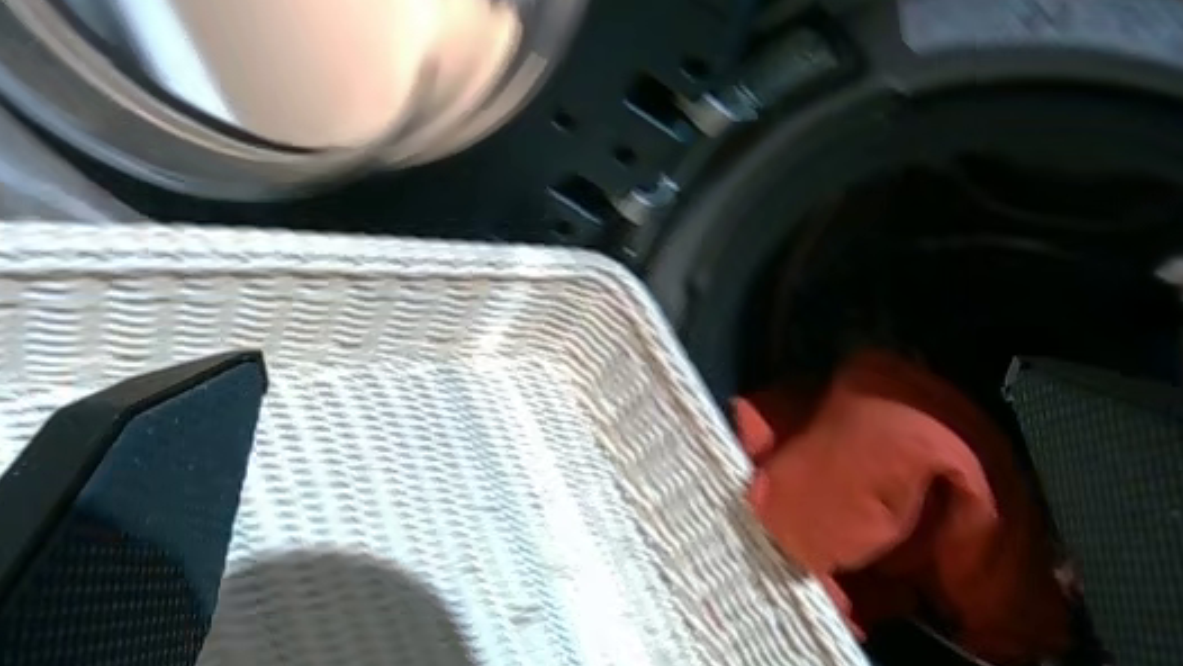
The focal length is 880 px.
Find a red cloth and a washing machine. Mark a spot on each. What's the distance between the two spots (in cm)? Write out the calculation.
Red cloth: at (891, 487), depth ≈ 38.3 cm
Washing machine: at (871, 43), depth ≈ 35.8 cm
Offset across the image ≈ 18.8 cm
Depth offset = 38.3 − 35.8 = 2.5 cm
Straight-line distance = √(offset across the image² + depth offset²) = √(18.8² + 2.5²) = 19.0 cm
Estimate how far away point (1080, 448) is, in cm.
9.2
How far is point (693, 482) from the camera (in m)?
0.444
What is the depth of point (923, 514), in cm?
41.0
